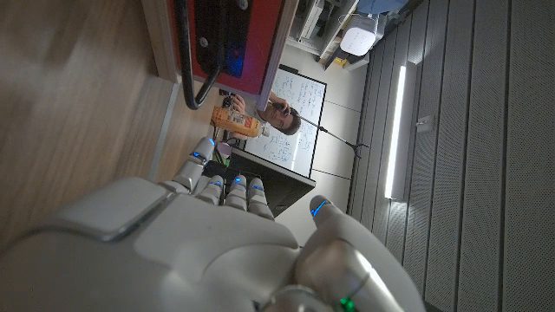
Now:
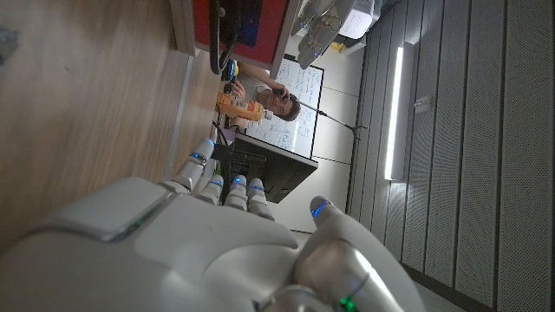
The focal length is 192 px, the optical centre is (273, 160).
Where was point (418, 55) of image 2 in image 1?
[420, 75]
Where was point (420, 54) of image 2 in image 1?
[422, 74]
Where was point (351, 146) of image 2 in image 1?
[352, 161]
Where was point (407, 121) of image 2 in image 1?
[408, 140]
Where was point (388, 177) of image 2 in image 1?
[389, 195]
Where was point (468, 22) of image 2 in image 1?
[471, 46]
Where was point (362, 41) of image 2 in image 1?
[366, 58]
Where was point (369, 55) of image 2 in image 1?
[372, 72]
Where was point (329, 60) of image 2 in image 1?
[333, 75]
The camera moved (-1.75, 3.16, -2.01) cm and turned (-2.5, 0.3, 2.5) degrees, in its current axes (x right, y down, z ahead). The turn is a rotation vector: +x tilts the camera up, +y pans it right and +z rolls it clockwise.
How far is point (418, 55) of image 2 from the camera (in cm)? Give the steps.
In image 1: (420, 75)
Lens distortion: small, but non-square pixels can throw off triangulation
Estimated depth ≈ 178.7 cm
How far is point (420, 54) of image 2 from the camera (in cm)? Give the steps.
In image 1: (422, 74)
Lens distortion: small, but non-square pixels can throw off triangulation
Estimated depth ≈ 177.2 cm
